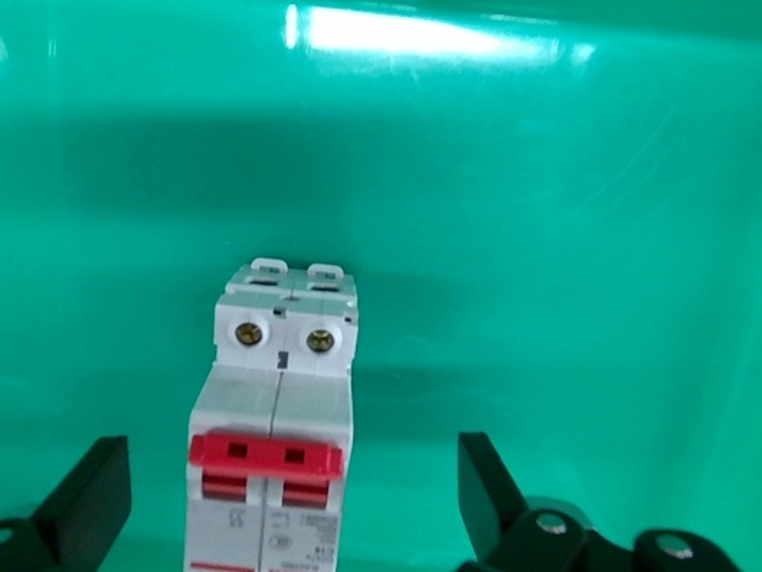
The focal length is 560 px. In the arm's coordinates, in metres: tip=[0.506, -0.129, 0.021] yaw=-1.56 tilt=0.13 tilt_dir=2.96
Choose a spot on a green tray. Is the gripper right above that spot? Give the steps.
Green tray: at (504, 105)
Spot straight below the gripper: (293, 444)
Error right in the picture ~ 0.063 m
Error up in the picture ~ 0.096 m
Picture right, in the arm's axes = (cos(yaw), sin(yaw)) = (cos(-1.56), sin(-1.56)) = (0.011, -1.000)
Picture up, in the arm's axes = (-sin(yaw), cos(yaw)) = (1.000, 0.011)
Move = error right * picture right + error up * picture up = 0.063 * (0.011, -1.000) + 0.096 * (1.000, 0.011) = (0.097, -0.062) m
New position = tip + move = (0.506, -0.129) + (0.097, -0.062) = (0.603, -0.191) m
Distance to move = sqrt(0.097**2 + (-0.062)**2) = 0.115 m
Lined up (within 0.02 m)? 0.115 >= 0.02, so no
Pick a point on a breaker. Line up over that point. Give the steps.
Breaker: at (271, 419)
Spot straight below the gripper: (293, 444)
Error right in the picture ~ -0.002 m
Error up in the picture ~ 0.030 m
Picture right, in the arm's axes = (cos(yaw), sin(yaw)) = (cos(-1.56), sin(-1.56)) = (0.011, -1.000)
Picture up, in the arm's axes = (-sin(yaw), cos(yaw)) = (1.000, 0.011)
Move = error right * picture right + error up * picture up = -0.002 * (0.011, -1.000) + 0.030 * (1.000, 0.011) = (0.030, 0.002) m
New position = tip + move = (0.506, -0.129) + (0.030, 0.002) = (0.536, -0.127) m
Distance to move = sqrt(0.030**2 + 0.002**2) = 0.030 m
Lined up already (within 0.02 m)? 0.030 >= 0.02, so no
